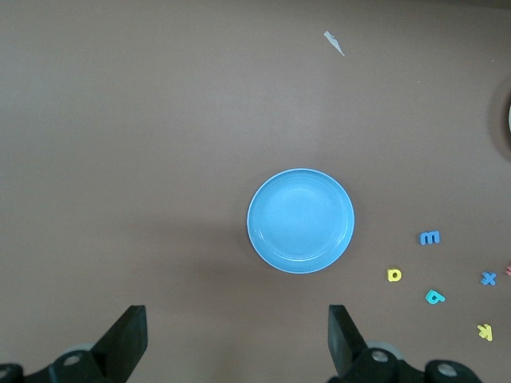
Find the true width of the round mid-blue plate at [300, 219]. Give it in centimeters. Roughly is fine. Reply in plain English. The round mid-blue plate at [300, 219] has a width of 20cm.
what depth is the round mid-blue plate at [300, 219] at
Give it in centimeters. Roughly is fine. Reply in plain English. Along the camera's viewing axis, the round mid-blue plate at [300, 219] is 59cm out.
